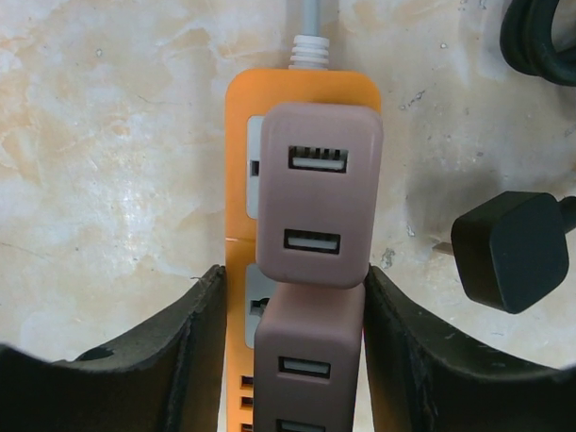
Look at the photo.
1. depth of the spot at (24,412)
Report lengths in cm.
4.0 centimeters
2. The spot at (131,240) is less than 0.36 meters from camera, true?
yes
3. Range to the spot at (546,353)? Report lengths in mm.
179 millimeters
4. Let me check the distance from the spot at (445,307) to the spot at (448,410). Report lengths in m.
0.125 meters
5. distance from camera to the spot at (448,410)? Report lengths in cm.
6.0 centimeters
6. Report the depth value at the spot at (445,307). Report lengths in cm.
17.6 centimeters
